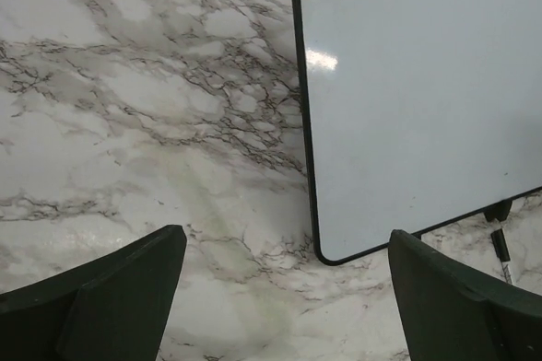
1. Forward gap along the gripper's axis between gripper tips and the whiteboard at [445, 77]? Round it.
23 cm
2. Need to know: does aligning with the whiteboard at [445, 77] require a leftward move of the jaws? Reply YES or NO.
NO
